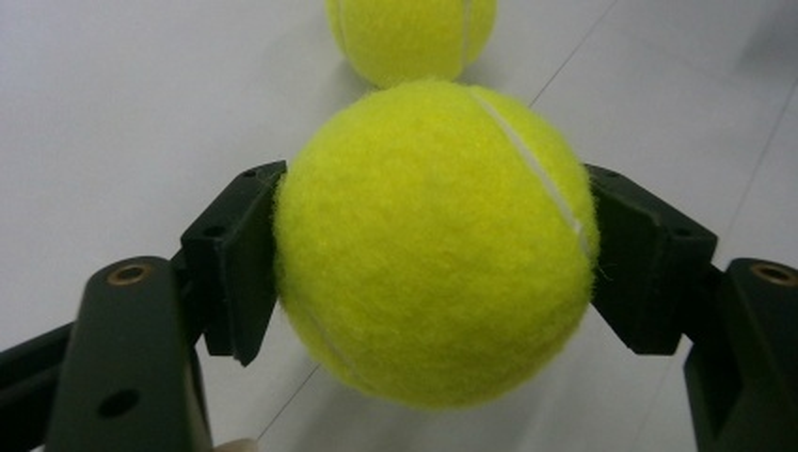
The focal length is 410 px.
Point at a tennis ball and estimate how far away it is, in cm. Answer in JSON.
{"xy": [435, 232], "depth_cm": 7.0}
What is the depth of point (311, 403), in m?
0.123
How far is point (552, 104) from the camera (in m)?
0.182
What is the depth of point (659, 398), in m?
0.128
